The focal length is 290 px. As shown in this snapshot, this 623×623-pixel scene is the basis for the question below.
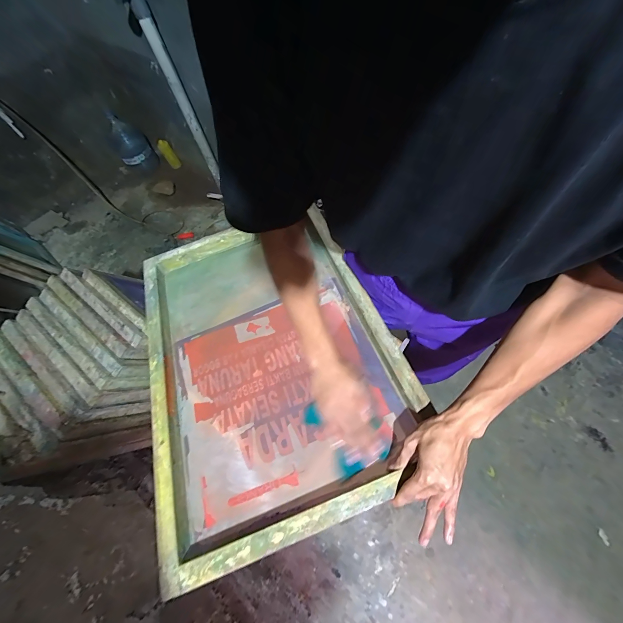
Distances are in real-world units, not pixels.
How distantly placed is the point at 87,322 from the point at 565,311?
1.107 m

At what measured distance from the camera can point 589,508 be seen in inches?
40.09

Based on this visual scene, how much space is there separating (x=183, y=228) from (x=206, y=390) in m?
1.693

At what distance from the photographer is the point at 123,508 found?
86.9 centimetres

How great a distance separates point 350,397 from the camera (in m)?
0.485

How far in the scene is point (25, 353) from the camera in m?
0.836

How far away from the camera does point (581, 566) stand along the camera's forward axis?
3.119 feet

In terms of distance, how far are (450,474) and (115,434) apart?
35.89 inches

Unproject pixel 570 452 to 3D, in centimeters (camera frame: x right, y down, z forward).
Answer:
(101.0, 54.9, 111.1)

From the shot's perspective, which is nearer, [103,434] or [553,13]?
[553,13]

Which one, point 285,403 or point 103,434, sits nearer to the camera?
point 285,403

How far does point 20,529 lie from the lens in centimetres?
61.5

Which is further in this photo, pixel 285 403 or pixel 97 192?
pixel 97 192

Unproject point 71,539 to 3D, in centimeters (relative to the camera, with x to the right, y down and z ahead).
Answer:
(-56.6, 53.8, 67.3)

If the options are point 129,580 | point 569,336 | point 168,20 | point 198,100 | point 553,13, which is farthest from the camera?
point 198,100

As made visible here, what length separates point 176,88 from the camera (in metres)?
1.356

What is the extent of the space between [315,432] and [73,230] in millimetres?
2674

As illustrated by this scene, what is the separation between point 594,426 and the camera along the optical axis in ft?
3.710

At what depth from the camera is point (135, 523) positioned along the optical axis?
0.850 meters

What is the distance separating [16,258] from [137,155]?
1027mm

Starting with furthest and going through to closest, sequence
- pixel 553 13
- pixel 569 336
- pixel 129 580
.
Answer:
pixel 129 580 > pixel 569 336 > pixel 553 13

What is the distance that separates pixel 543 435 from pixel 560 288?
45.62 inches

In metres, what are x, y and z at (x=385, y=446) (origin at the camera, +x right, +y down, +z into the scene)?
(0.122, 0.224, 0.472)
